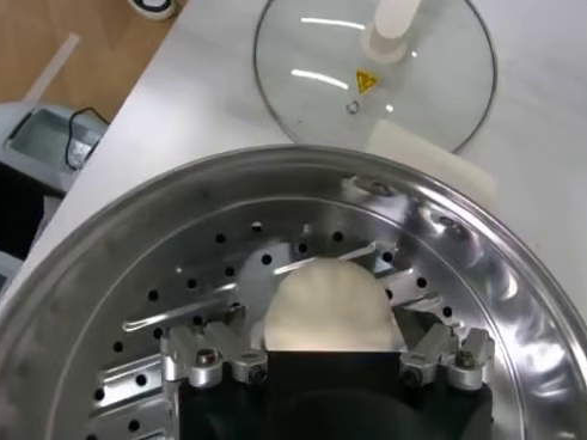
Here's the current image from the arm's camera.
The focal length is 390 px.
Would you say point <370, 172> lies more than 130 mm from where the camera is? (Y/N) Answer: Y
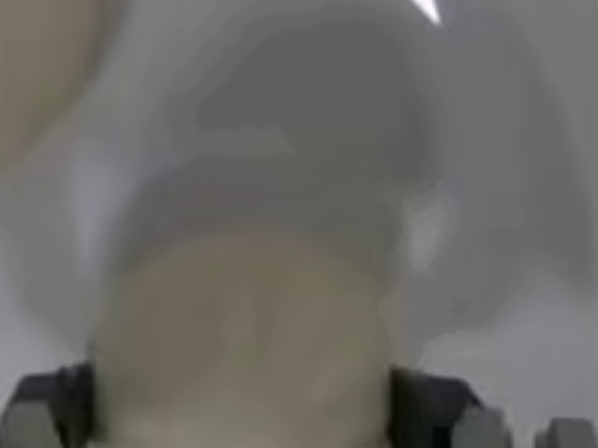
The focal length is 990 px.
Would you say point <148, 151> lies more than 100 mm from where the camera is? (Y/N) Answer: Y
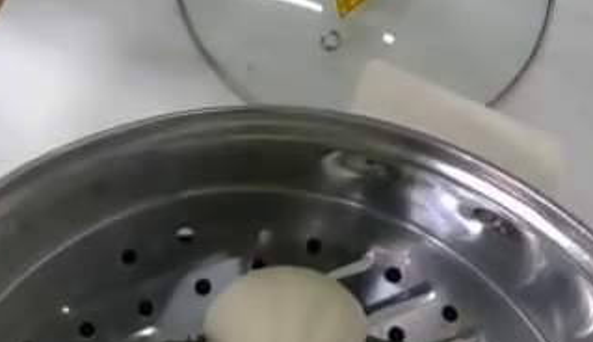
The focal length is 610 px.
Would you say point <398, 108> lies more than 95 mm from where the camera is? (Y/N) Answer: Y
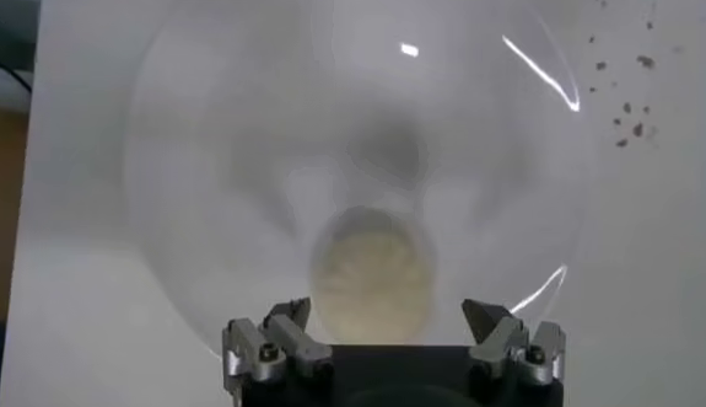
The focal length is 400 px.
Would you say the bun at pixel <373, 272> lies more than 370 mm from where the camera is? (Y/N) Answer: N
